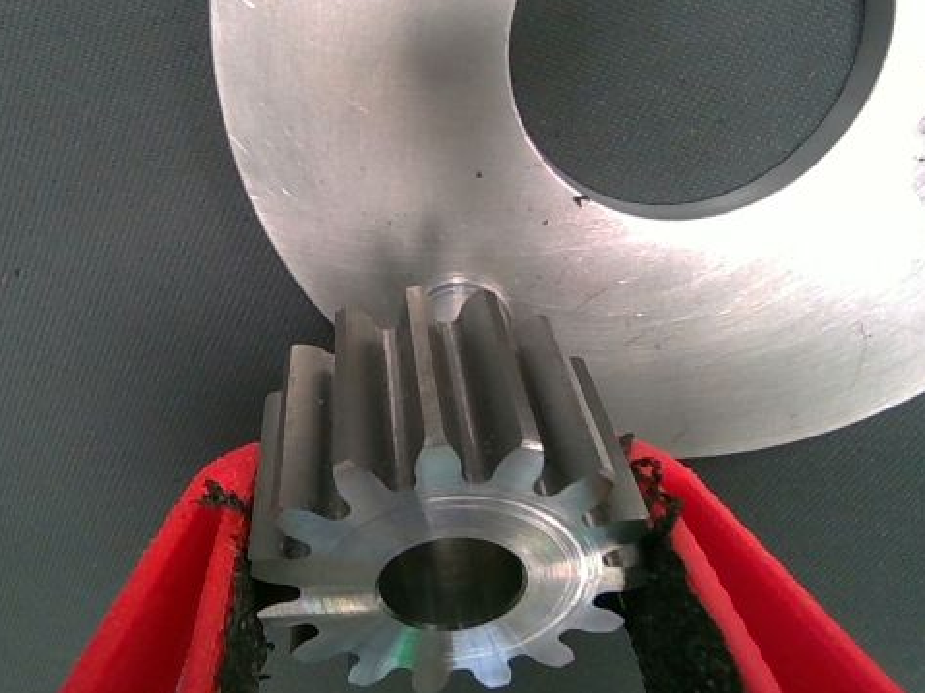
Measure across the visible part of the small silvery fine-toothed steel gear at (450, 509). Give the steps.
True span ≈ 4.8 cm
Edge pixels: (430, 691), (476, 291)
Span in pixels = √((476 - 430)² + (691 - 291)²) = 403 px
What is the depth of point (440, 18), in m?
0.104
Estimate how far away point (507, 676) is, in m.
0.086
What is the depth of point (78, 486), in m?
0.152
